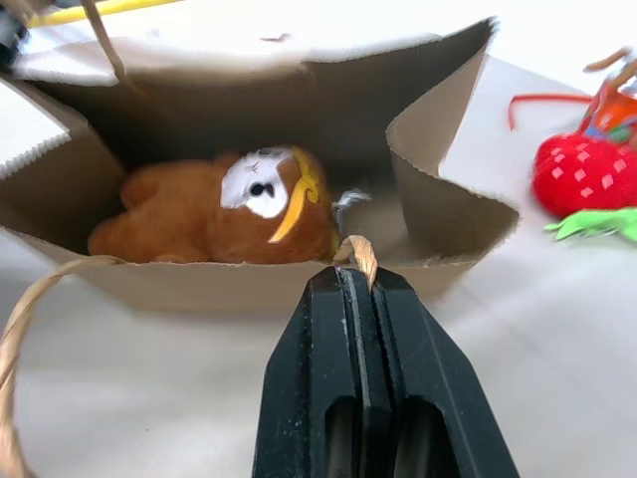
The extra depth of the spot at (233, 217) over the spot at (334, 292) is 130 mm.
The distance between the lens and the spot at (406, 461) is 61 mm.
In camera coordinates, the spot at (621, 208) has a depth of 267 mm.
